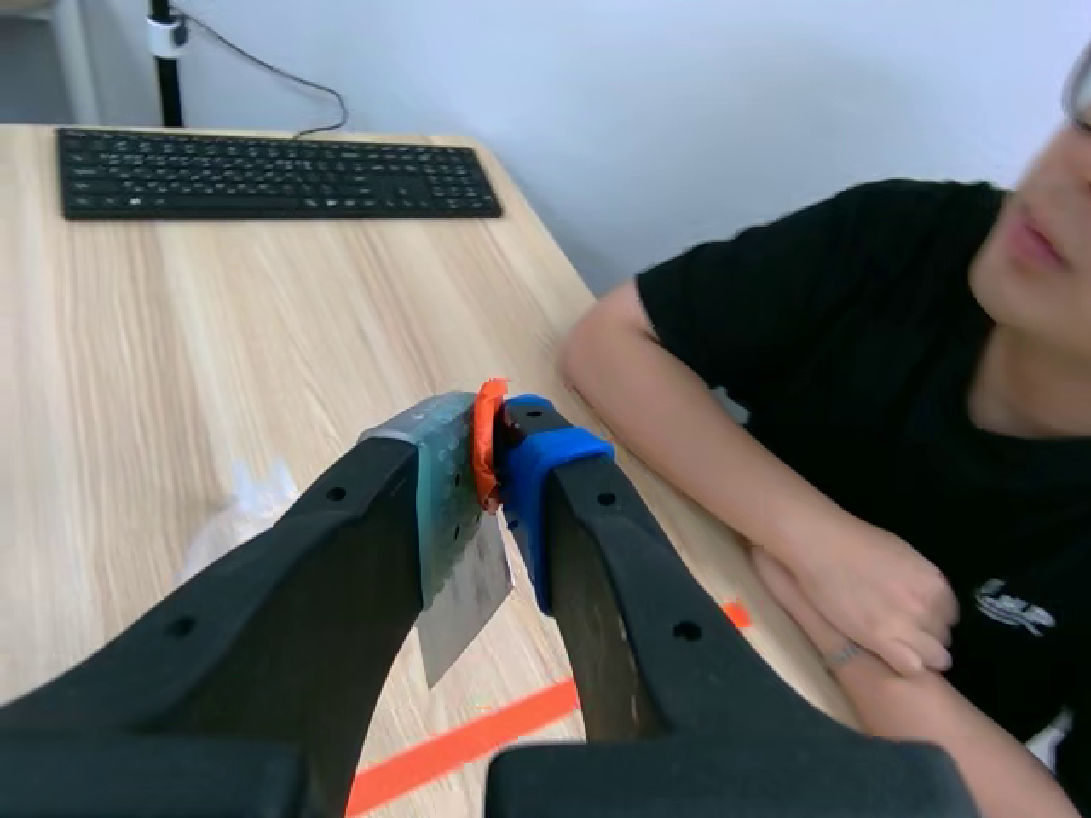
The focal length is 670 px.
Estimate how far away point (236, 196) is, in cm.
62.1
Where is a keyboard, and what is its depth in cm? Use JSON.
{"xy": [271, 169], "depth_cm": 65.7}
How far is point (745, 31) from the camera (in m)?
0.676
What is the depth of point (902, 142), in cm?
69.3
